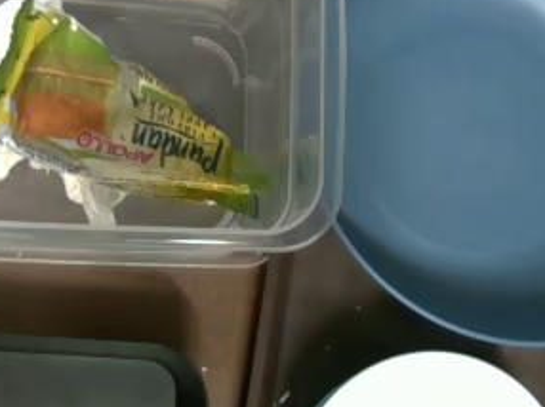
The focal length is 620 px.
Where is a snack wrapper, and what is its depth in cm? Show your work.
Pixel: (75, 105)
Edges: (1, 67), (256, 194)
Size in pixels = sqrt((256 - 1)^2 + (194 - 67)^2) = 285 px
Real size: about 10.9 cm
Distance from the camera = focal length * real size / size in pixels = 620 * 10.9 / 285 = 23.7 cm
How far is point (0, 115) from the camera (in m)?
0.21
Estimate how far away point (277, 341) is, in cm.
29.7
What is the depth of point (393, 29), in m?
0.31
